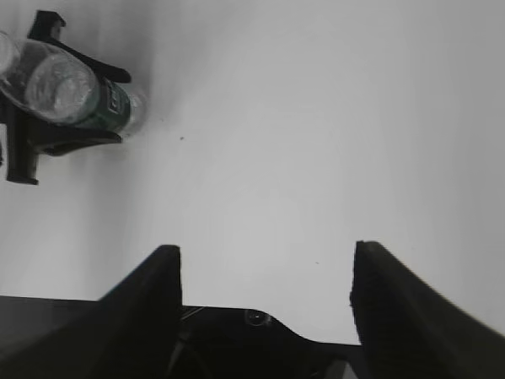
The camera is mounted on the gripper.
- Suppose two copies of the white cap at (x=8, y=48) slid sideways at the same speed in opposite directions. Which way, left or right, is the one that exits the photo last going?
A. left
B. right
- B
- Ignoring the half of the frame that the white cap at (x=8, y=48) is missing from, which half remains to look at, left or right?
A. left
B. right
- A
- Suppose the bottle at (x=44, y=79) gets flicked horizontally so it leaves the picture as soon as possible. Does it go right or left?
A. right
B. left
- B
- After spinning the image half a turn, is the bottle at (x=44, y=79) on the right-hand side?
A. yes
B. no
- A
